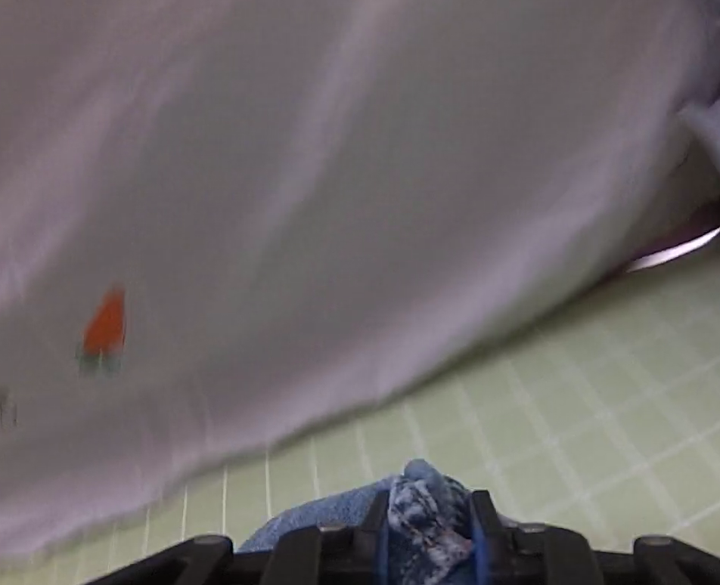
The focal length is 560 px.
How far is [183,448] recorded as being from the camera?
410mm

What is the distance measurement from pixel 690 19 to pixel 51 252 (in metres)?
0.411

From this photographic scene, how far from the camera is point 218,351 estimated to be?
37.0 centimetres

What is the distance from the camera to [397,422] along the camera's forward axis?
37.8 centimetres

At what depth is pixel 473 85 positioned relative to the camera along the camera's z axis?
294mm

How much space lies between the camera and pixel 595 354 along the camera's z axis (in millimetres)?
355

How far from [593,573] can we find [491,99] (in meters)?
0.279

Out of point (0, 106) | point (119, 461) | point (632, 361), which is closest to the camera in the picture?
point (0, 106)

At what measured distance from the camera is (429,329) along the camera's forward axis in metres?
0.379

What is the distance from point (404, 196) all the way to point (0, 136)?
0.239 m

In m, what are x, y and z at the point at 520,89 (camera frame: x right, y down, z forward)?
(0.088, -0.118, 0.299)

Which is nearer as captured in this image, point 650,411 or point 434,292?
point 650,411

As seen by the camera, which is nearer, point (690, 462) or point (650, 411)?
point (690, 462)

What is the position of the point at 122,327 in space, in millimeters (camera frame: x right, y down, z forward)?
(-156, 19, 344)

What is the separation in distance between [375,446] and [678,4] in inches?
13.80

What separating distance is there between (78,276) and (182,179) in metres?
0.091

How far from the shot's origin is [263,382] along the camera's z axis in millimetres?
390

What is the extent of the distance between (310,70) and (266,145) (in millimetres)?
47

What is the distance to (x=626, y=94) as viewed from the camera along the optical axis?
306 millimetres

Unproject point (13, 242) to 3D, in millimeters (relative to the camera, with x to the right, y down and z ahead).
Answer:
(-209, -36, 293)

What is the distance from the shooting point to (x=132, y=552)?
14.63 inches

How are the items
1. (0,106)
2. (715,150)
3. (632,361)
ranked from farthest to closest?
1. (632,361)
2. (715,150)
3. (0,106)

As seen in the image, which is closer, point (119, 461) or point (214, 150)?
point (214, 150)
